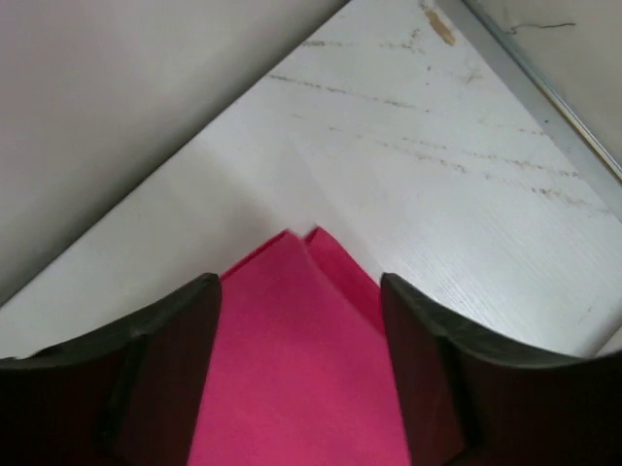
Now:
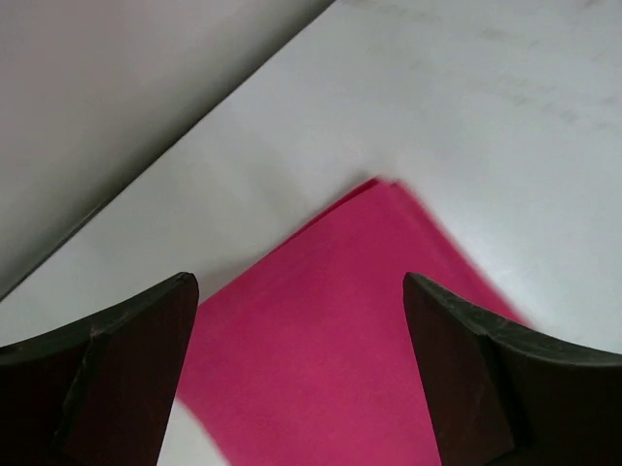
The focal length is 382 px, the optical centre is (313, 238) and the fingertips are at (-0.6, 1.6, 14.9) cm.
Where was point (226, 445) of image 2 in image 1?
out of view
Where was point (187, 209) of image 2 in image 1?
[152, 242]
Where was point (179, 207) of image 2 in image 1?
[145, 240]
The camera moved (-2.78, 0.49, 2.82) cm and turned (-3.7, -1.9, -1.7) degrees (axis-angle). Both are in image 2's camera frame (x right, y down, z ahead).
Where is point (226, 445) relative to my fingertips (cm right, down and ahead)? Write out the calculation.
Same point in image 1: out of view, so can't triangulate
Depth by eye ≈ 25.8 cm
Right of the camera ≈ -6.0 cm
Down from the camera ≈ 14.2 cm
Offset = (right, down, depth) - fingertips = (-6.0, 14.2, 25.8) - (-0.6, 1.6, 14.9) = (-5.4, 12.6, 10.9) cm
Between the fingers? no
